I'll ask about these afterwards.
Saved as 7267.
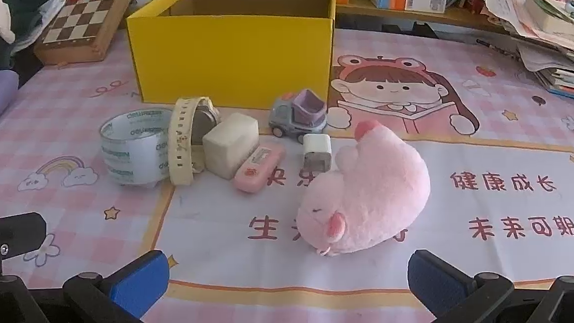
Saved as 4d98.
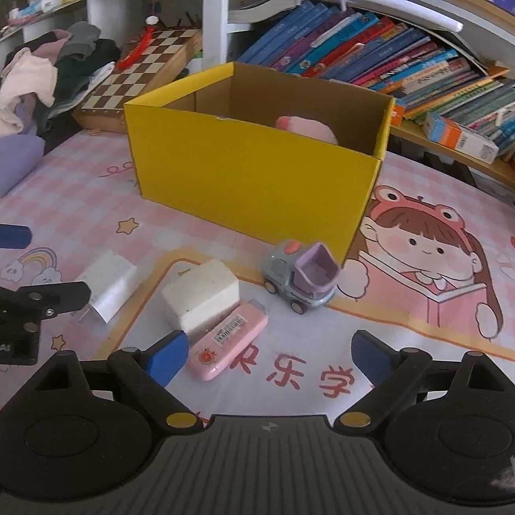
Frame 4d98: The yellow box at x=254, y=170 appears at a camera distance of 0.23 m.
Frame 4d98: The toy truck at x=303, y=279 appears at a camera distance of 0.21 m.
